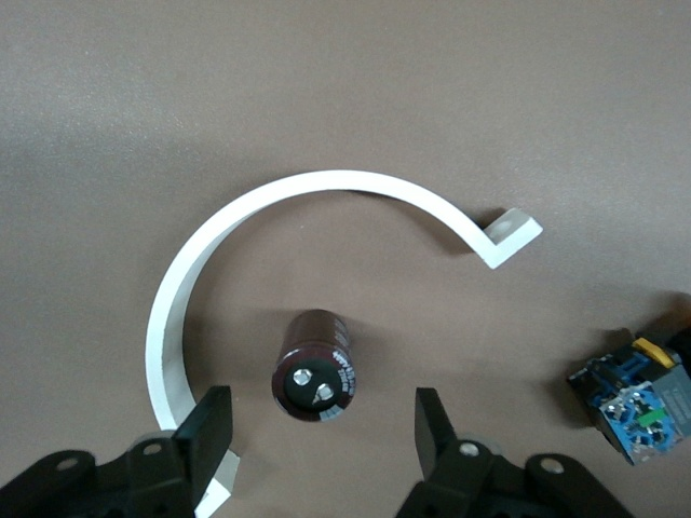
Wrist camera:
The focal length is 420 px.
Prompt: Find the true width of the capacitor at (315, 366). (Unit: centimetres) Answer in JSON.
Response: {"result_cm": 2.9}

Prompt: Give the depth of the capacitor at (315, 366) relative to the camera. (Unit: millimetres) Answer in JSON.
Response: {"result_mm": 149}

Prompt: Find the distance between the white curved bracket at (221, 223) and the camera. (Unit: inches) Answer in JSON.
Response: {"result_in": 6.3}

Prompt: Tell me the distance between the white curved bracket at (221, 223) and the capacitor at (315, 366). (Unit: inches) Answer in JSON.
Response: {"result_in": 2.5}

